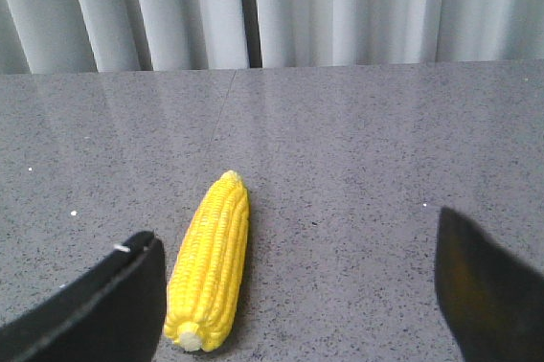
To line up with the corn at (x=211, y=260), the gripper must shift left.
In the gripper's forward direction, the gap from the tips to the corn at (x=211, y=260) measures 18.4 centimeters.
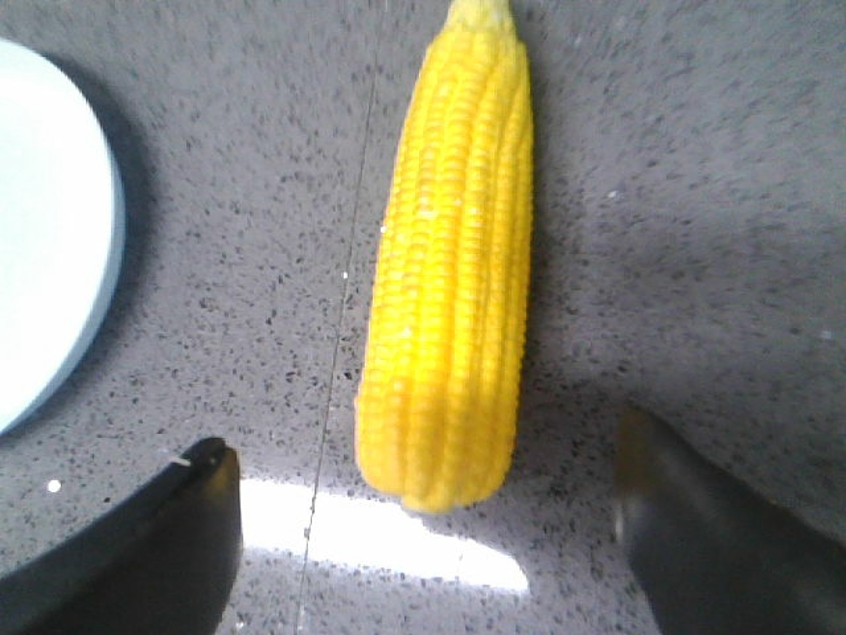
To line up with the plate at (x=53, y=226), the gripper must shift left.
In the gripper's forward direction, the gap from the tips to the plate at (x=53, y=226) measures 16.7 centimeters.
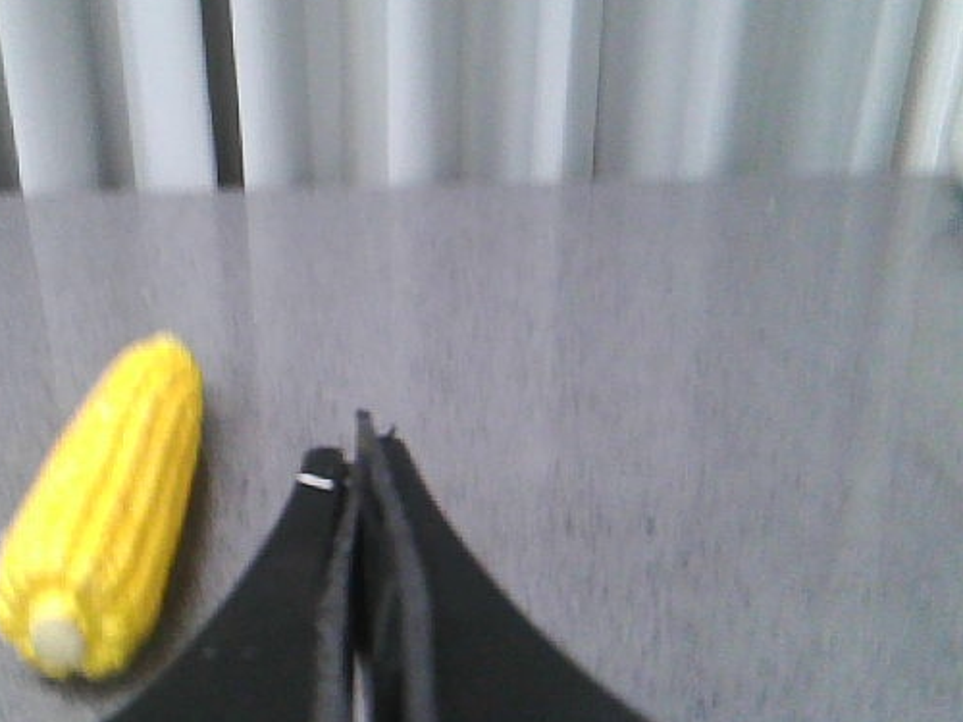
To line up with the corn at (x=108, y=499), the gripper must shift left.
In the gripper's forward direction, the gap from the tips to the corn at (x=108, y=499) measures 15.0 centimeters.
